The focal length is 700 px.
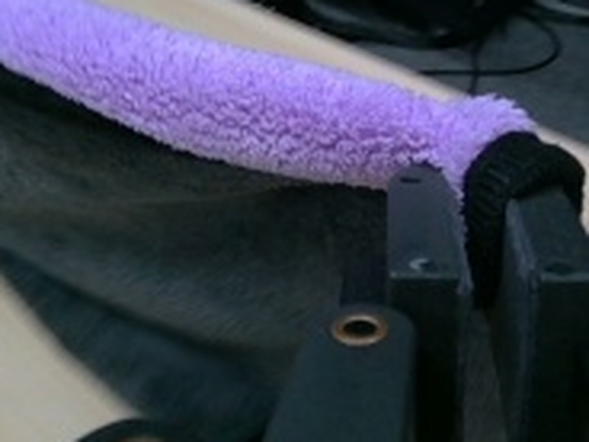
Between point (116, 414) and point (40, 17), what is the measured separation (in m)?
0.19

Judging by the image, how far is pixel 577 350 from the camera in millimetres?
73

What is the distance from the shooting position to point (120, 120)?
5.99 inches

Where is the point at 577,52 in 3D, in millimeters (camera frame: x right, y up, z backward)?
(799, 474, -1843)

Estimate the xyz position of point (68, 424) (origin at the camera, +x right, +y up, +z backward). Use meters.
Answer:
(-0.087, -0.080, -0.297)

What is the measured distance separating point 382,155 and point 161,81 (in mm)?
51

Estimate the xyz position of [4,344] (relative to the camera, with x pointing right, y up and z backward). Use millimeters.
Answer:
(-123, -52, -327)

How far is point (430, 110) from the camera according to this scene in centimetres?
12.6

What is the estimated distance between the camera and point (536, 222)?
0.09 metres

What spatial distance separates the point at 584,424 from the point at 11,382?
0.28 metres

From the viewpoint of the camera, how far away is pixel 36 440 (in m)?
0.29

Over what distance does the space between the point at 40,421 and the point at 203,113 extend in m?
0.20

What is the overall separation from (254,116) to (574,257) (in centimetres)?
7.9

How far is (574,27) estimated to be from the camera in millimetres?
1937

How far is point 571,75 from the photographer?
5.798 ft

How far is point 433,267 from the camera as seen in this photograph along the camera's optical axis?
0.08 meters

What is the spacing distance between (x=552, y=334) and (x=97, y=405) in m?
0.26

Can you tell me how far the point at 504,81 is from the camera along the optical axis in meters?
1.75
